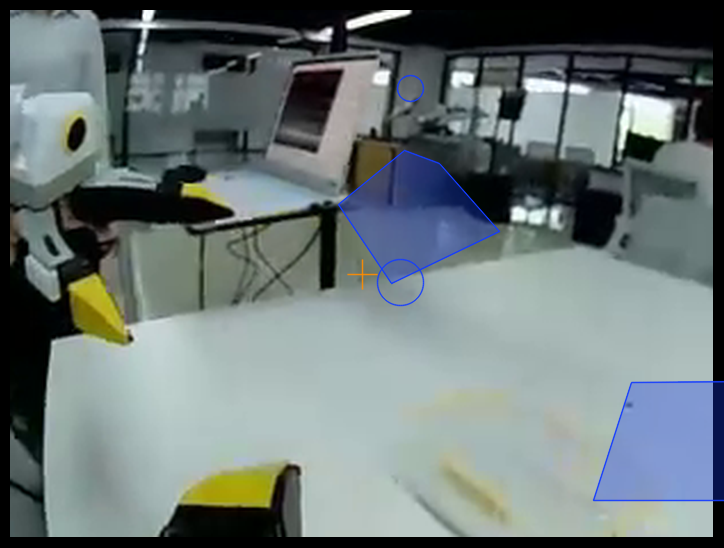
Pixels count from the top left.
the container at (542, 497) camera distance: 14 inches
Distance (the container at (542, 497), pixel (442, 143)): 214 inches
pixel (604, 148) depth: 193 inches
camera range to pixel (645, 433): 17 inches
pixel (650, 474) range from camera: 14 inches
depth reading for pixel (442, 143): 215 inches
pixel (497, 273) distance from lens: 37 inches
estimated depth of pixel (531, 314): 29 inches
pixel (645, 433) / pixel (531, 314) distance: 13 inches
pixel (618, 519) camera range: 13 inches
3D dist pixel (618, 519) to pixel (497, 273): 26 inches
